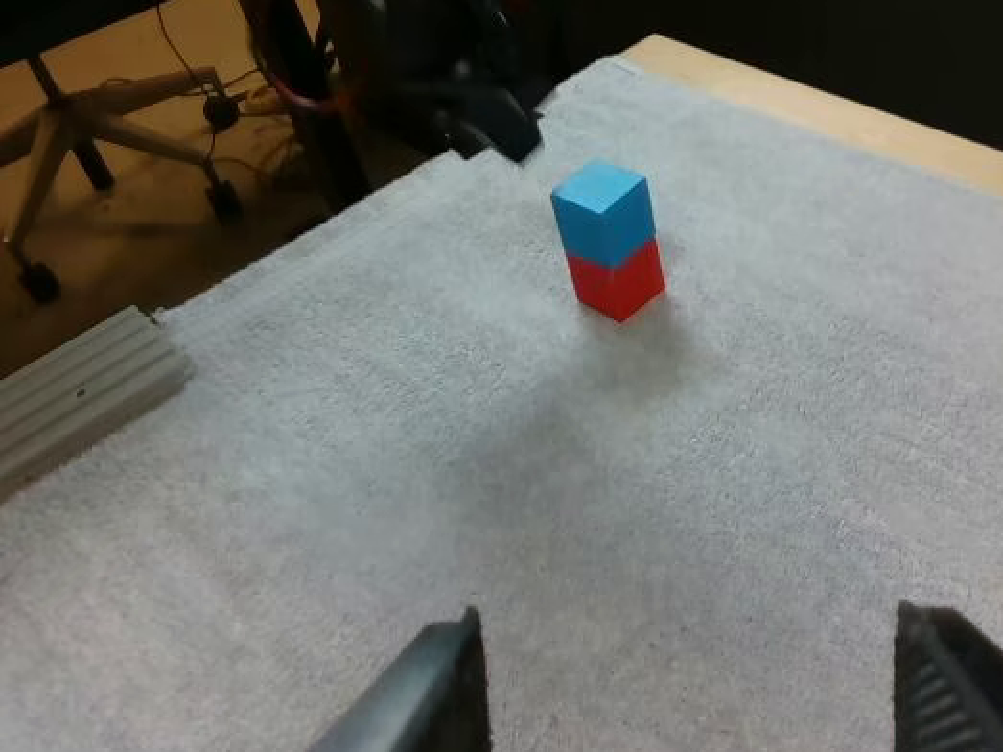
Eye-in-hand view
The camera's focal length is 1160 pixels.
Is the width of the blue cube seen at x=603, y=204 above 0.08 metres? (Y/N) N
i need the depth for the blue cube seen at x=603, y=204
Report lengths in m. Just the number. 0.627
